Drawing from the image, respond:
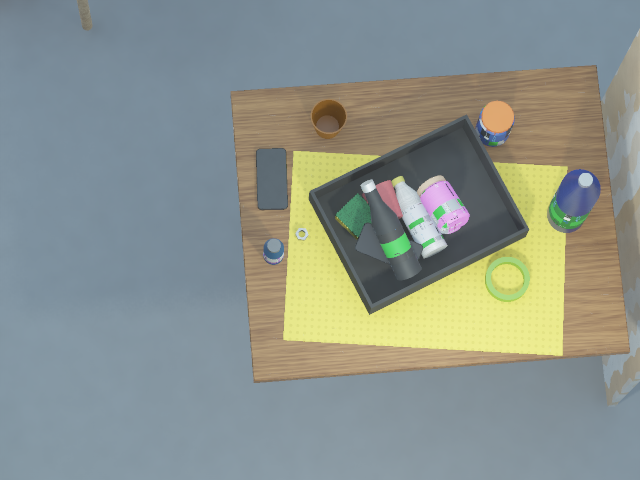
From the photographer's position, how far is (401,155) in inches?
207.57

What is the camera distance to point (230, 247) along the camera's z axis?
5999 millimetres

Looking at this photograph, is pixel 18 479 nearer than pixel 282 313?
No

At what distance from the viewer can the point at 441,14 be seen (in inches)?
242.71

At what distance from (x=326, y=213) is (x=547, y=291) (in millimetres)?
529

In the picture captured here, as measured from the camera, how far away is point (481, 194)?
207.67 inches

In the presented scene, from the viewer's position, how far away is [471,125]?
17.180 ft

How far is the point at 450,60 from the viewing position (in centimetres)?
613.6

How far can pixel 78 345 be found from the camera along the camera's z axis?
5926mm

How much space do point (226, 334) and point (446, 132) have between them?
981 millimetres

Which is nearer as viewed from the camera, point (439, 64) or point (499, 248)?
point (499, 248)

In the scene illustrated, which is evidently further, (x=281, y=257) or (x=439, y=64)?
(x=439, y=64)

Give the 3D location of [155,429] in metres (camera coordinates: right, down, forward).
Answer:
(-0.418, 0.481, 5.884)

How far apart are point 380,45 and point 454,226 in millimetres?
1111

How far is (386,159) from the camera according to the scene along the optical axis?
5.235m

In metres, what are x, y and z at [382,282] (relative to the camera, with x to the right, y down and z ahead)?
(0.141, 0.096, 5.220)

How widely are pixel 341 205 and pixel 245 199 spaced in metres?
0.218
